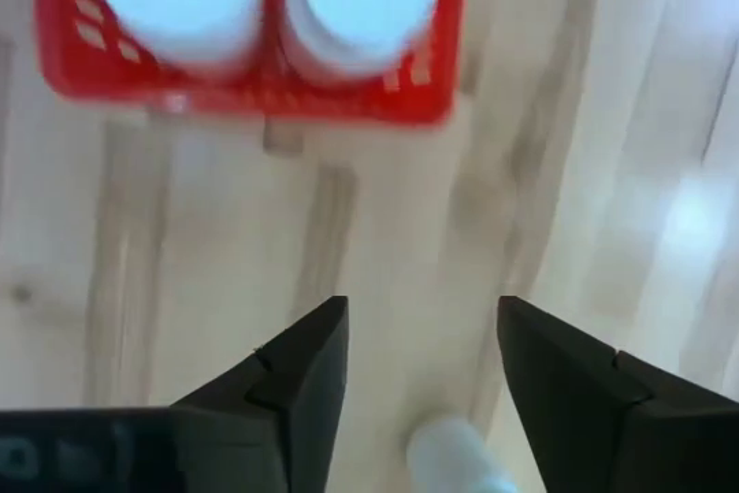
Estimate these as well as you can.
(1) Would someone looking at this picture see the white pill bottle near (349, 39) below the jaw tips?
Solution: no
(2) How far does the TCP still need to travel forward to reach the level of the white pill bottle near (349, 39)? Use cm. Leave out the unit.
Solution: 2.9
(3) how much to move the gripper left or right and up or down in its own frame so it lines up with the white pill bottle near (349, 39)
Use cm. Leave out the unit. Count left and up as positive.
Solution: (+2.1, +6.5)
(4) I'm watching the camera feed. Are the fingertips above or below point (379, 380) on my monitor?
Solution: above
